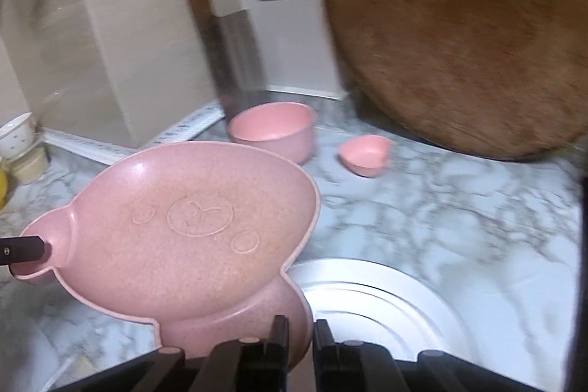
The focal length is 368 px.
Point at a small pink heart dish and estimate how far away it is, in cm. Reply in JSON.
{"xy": [365, 153], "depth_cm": 46.1}
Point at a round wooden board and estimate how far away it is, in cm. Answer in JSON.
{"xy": [481, 23], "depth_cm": 31.8}
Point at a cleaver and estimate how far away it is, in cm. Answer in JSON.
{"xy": [230, 48], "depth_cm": 46.2}
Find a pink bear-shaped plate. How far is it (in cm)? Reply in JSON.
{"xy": [190, 230], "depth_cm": 23.3}
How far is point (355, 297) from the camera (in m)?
0.289
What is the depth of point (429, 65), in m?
0.387
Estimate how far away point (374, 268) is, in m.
0.292
